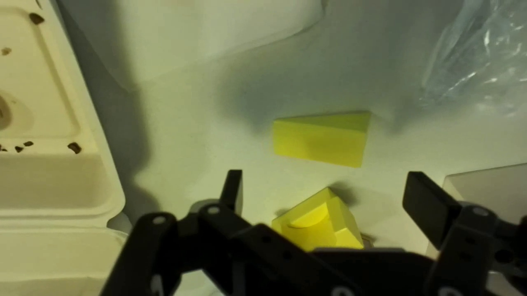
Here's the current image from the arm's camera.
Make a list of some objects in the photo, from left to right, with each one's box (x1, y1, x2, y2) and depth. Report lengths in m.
- white foam takeout container: [0, 0, 126, 296]; 0.197 m
- white paper sheet: [61, 0, 323, 89]; 0.166 m
- yellow plastic block: [272, 187, 364, 251]; 0.238 m
- yellow plastic block: [273, 112, 371, 167]; 0.191 m
- clear plastic bag: [418, 0, 527, 115]; 0.176 m
- white box: [427, 164, 527, 296]; 0.221 m

